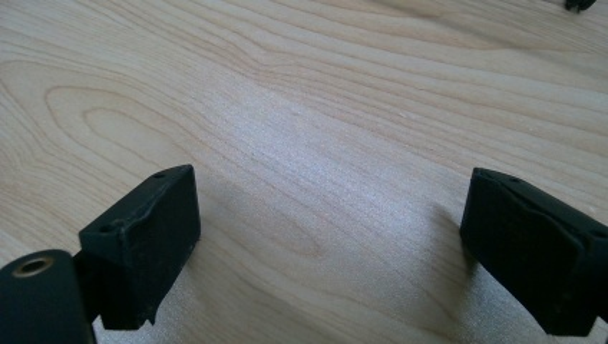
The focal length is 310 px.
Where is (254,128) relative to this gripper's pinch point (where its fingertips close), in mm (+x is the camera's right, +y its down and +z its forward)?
(-27, -23, 5)

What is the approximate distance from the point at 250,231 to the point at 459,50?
11.7 cm

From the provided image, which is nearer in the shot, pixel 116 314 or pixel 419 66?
pixel 116 314

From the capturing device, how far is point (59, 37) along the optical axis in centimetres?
13.9

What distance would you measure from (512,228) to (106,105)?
0.14 metres

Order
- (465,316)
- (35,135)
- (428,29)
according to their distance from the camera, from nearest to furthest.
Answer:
(465,316) → (35,135) → (428,29)

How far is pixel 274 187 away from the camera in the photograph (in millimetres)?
107

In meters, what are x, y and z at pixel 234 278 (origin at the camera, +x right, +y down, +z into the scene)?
(-0.021, 0.032, 0.094)

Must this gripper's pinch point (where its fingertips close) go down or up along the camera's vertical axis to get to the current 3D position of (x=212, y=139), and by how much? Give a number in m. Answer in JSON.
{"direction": "up", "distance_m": 0.018}

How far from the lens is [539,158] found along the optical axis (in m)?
0.11

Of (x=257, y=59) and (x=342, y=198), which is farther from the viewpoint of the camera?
(x=257, y=59)

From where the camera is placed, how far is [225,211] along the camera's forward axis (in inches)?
4.05

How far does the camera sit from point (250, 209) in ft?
0.34

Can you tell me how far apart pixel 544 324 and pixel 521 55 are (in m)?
0.12

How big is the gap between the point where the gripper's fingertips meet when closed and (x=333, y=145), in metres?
0.02

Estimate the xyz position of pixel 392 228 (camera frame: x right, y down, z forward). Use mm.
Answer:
(29, 18, 100)

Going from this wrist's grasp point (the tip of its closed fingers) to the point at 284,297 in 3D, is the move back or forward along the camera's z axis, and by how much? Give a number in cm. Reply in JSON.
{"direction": "back", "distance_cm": 2.1}

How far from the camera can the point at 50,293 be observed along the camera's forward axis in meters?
0.05

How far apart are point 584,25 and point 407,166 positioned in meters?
0.12

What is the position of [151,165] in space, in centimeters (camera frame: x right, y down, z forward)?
(-5.4, -0.2, 11.0)

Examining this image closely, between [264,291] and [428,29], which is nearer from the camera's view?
[264,291]

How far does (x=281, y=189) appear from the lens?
10.6 cm

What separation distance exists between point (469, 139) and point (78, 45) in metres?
0.17

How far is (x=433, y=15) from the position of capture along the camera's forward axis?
14.6 cm

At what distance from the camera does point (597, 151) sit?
113mm

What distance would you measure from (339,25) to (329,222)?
0.09 meters

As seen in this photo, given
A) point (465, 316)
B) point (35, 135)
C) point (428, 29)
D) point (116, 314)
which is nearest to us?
point (116, 314)
